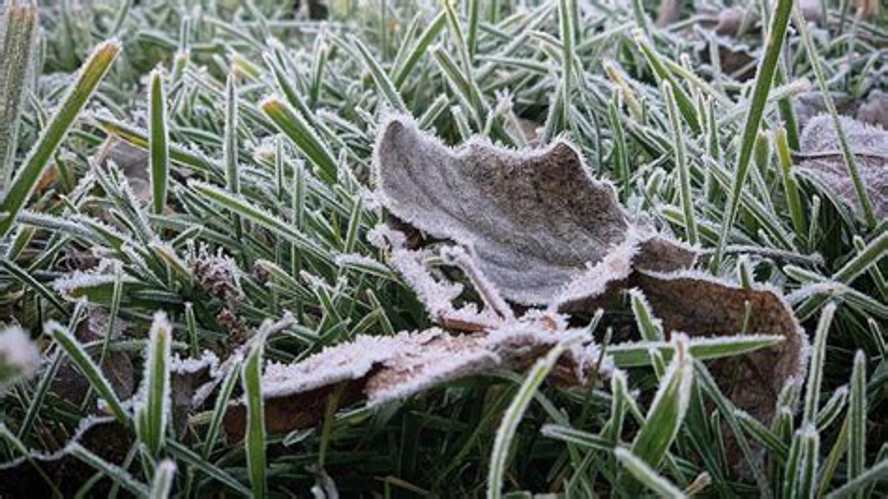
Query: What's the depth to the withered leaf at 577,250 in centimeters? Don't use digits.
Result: Twenty-eight centimetres.
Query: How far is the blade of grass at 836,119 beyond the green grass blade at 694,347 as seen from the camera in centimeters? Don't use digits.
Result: Four centimetres.
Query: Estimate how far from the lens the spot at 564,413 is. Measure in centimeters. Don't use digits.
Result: Twenty-five centimetres.
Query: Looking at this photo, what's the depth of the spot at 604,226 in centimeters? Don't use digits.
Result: Twenty-eight centimetres.
